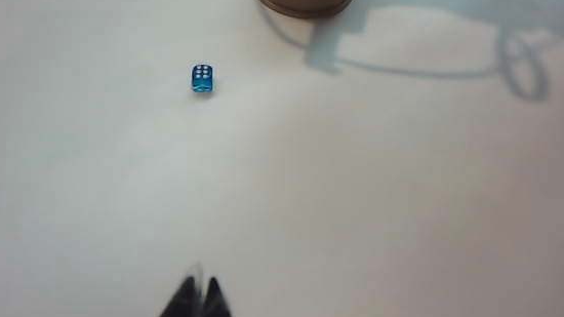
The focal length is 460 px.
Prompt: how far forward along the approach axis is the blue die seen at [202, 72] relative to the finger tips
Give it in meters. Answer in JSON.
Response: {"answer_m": 0.175}

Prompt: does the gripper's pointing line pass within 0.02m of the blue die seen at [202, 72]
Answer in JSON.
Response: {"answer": false}

